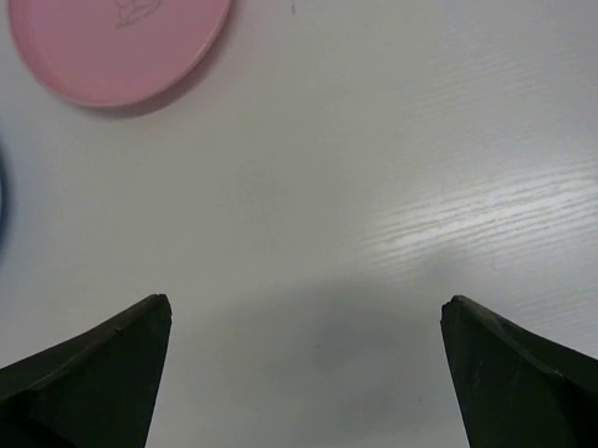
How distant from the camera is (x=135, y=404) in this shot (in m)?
0.12

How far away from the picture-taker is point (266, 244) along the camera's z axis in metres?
0.35

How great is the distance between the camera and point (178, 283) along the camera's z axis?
37.0cm

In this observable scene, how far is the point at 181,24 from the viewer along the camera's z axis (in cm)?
37.9

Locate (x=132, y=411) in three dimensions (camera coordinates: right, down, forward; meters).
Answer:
(-0.040, 0.045, 0.117)

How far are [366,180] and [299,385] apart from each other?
15.2cm

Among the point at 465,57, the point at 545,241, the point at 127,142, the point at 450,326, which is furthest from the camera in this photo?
the point at 127,142

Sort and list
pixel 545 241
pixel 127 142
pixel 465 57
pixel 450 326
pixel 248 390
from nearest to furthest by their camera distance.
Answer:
pixel 450 326
pixel 545 241
pixel 465 57
pixel 248 390
pixel 127 142

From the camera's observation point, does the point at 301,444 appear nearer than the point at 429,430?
No

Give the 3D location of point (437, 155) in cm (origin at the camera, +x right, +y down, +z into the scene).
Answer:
(9.3, -4.6, 32.5)

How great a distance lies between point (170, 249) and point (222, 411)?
5.01 inches

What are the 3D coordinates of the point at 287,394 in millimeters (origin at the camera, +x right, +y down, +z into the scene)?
(-8, 121, 342)

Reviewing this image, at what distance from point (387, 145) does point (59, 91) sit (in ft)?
0.85

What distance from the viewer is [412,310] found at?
0.32 meters

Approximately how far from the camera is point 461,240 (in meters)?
0.32

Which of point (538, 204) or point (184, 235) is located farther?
point (184, 235)

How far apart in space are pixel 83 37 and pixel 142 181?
132mm

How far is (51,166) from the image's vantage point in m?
0.41

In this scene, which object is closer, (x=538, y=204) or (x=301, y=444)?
(x=538, y=204)

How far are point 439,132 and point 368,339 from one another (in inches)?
5.86

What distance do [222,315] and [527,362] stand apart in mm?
289

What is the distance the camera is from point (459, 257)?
317 millimetres

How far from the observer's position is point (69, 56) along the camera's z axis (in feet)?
1.32
